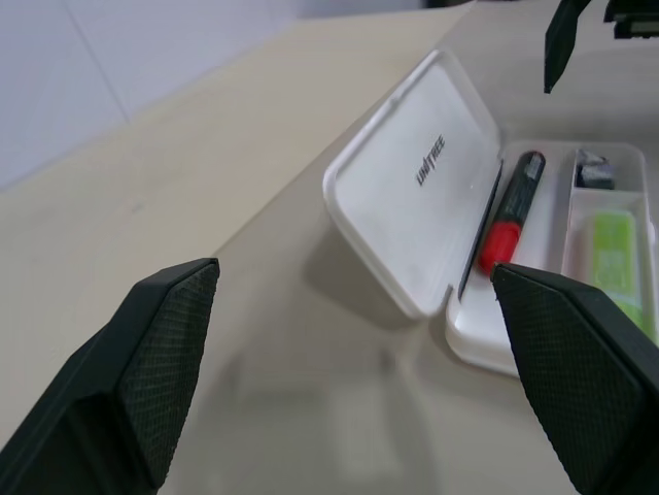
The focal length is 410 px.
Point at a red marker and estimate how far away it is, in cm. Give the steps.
Pixel: (509, 221)
Endpoints: (499, 207), (525, 218)
Apparent size = √((525 − 499)² + (218 − 207)²) = 28 px
Actual size ≈ 1.7 cm
Depth = focal length × actual size ÷ apparent size = 410 × 1.7 ÷ 28 = 24.9 cm
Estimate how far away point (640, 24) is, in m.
0.250
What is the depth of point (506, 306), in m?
0.098
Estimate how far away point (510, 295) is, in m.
0.096
